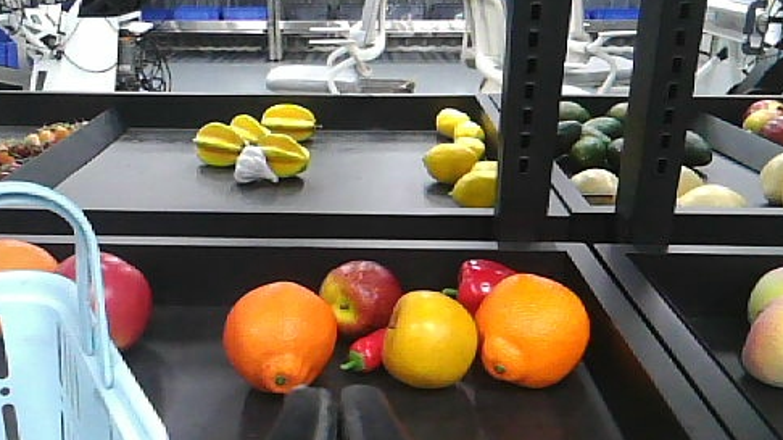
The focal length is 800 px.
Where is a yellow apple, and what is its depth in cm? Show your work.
Position in the image: (429, 339)
Opposite edges: (416, 388), (446, 296)
Size in pixels = sqrt((446 - 416)^2 + (388 - 296)^2) = 97 px
True size: about 7.9 cm
Distance from the camera = focal length * true size / size in pixels = 800 * 7.9 / 97 = 65.2 cm
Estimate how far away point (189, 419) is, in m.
0.628
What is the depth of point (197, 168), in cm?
129.0
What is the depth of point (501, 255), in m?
0.783
